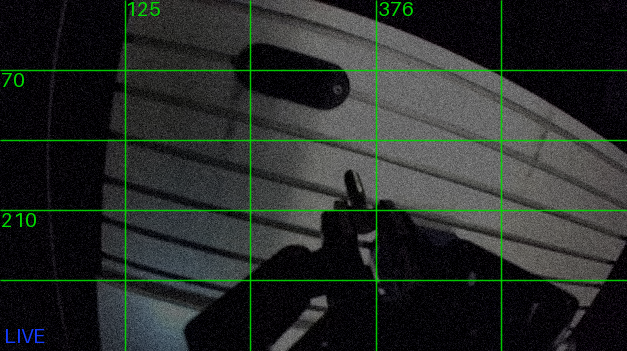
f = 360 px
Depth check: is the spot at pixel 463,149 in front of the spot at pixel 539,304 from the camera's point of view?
no
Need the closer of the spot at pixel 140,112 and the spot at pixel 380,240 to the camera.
the spot at pixel 380,240
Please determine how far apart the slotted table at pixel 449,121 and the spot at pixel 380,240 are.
~22.8 cm
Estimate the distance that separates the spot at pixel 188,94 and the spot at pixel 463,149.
~28.4 cm
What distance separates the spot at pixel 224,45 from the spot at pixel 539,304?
~30.4 cm
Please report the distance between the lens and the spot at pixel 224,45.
~30.4 cm
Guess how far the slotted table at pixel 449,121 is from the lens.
~34.1 cm
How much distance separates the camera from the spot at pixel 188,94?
~31.7 cm
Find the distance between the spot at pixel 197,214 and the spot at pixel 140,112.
~11.9 cm
